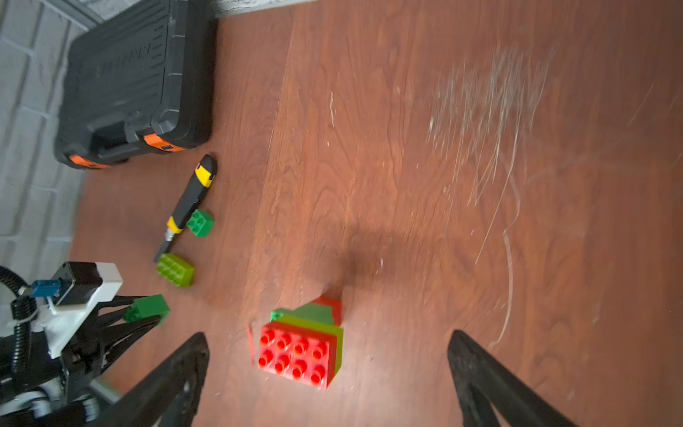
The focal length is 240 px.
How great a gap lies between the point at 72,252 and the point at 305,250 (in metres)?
0.583

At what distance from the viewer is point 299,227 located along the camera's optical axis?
353 millimetres

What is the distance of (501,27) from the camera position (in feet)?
0.960

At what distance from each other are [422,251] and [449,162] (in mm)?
107

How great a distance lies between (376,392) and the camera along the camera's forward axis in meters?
0.291

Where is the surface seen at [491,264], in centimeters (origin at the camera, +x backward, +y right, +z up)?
(-26.7, 18.1, -5.8)

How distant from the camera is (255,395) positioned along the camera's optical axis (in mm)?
346

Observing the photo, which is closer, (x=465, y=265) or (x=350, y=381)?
(x=465, y=265)

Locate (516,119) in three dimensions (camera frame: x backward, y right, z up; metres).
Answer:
(-0.275, 0.216, 0.096)

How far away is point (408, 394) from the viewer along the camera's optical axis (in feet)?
0.917

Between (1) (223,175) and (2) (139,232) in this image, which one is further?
(2) (139,232)

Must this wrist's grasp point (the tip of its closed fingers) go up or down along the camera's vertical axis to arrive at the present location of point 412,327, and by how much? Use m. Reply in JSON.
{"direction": "down", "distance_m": 0.082}

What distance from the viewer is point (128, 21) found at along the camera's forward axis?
17.55 inches

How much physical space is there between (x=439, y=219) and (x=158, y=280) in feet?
1.580

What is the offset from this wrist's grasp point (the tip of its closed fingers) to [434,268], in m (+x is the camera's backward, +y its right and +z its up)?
(-0.190, 0.125, -0.016)

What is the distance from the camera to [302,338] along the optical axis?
0.633 ft

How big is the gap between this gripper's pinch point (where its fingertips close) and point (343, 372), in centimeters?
25.8

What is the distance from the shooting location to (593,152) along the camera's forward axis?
249 mm

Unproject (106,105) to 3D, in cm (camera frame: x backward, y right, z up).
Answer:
(-43.6, -40.7, 17.5)

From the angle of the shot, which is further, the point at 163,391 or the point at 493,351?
the point at 493,351

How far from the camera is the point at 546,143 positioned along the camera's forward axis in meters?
0.263

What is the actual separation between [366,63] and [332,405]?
43.9 centimetres

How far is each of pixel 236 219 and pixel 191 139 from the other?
0.150 metres

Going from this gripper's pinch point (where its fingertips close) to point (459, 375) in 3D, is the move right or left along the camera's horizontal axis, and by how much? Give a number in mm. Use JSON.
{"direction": "right", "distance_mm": 48}

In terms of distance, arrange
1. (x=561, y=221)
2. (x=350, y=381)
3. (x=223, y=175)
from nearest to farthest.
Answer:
1. (x=561, y=221)
2. (x=350, y=381)
3. (x=223, y=175)

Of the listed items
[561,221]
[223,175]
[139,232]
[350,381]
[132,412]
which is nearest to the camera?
[132,412]

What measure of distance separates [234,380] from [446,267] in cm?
34.1
